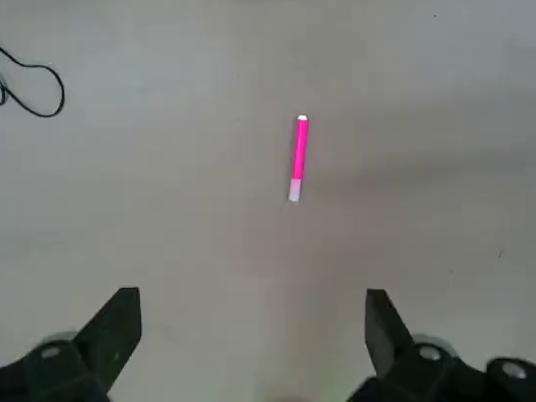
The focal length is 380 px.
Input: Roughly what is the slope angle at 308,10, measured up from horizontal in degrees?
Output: 0
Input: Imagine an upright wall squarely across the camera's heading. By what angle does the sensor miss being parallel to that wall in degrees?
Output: 74
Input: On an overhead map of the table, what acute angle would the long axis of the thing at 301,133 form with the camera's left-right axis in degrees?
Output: 84
